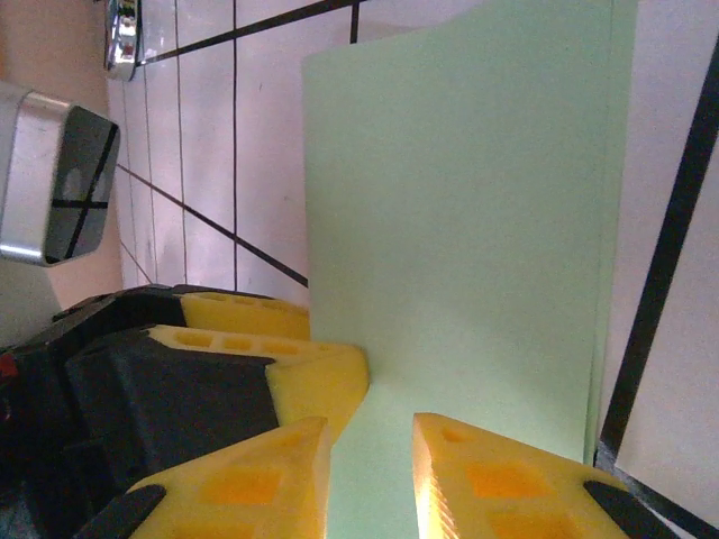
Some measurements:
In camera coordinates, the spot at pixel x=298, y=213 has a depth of 17.9 cm.
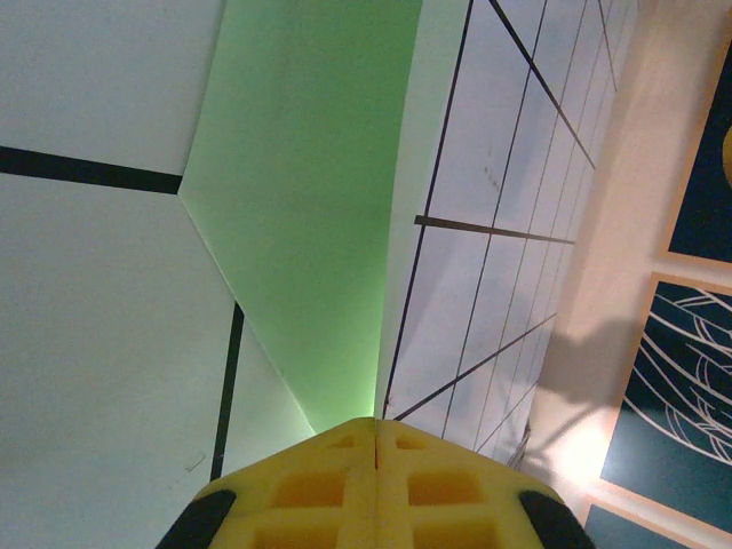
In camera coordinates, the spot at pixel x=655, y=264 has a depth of 62.6 cm.
